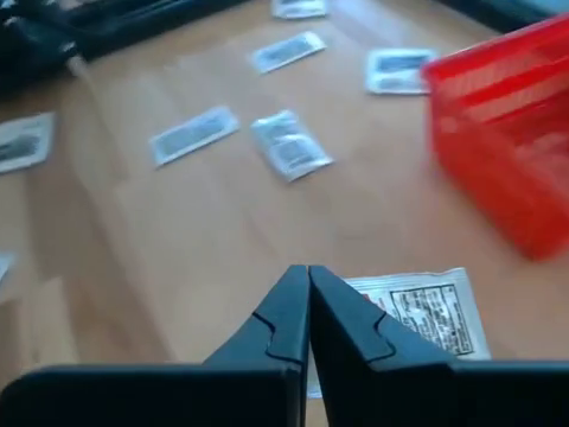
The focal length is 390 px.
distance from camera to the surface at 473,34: 0.309 meters
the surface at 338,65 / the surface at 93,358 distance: 0.261 meters
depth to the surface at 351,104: 0.275 meters
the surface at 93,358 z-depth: 0.183 meters
